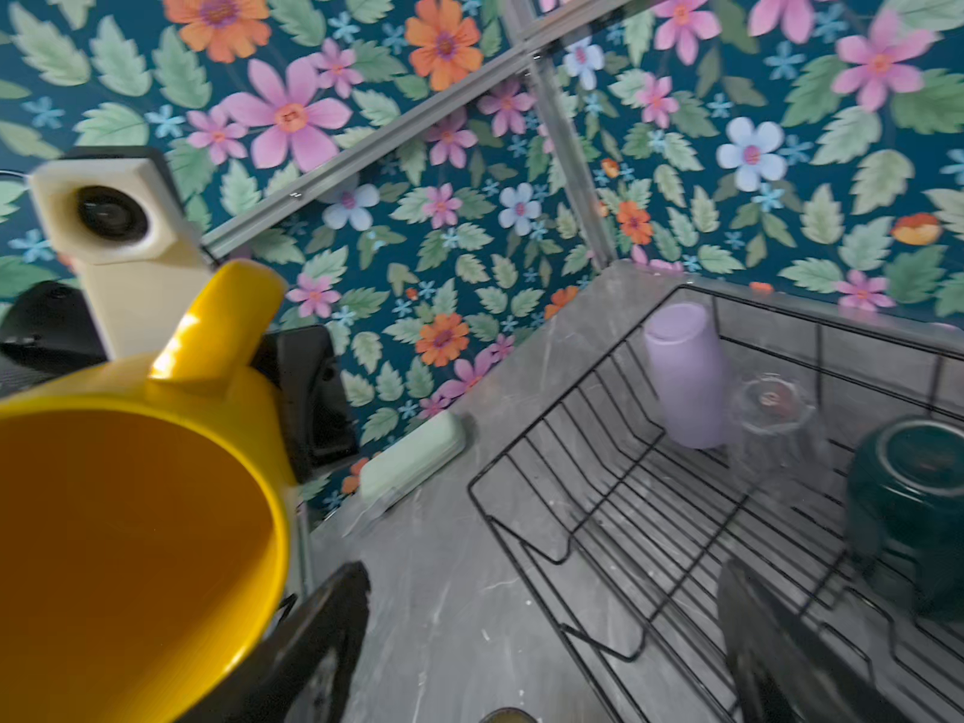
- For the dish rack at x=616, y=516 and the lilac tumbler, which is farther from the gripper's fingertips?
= dish rack
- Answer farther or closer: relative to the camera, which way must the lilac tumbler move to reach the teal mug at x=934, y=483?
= closer
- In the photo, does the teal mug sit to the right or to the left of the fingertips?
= right
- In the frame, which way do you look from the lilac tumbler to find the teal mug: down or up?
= down
